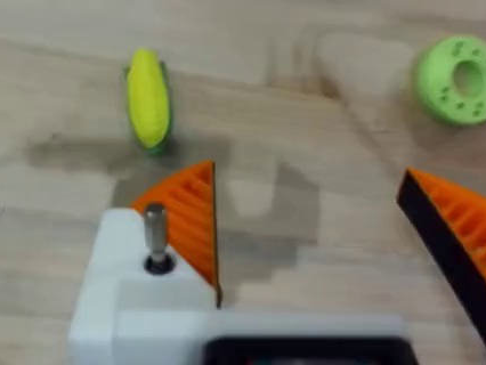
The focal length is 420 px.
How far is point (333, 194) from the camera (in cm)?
39.4
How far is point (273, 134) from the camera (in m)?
0.385
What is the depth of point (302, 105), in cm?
39.2
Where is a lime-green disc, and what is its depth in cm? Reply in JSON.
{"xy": [459, 75], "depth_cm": 42.0}
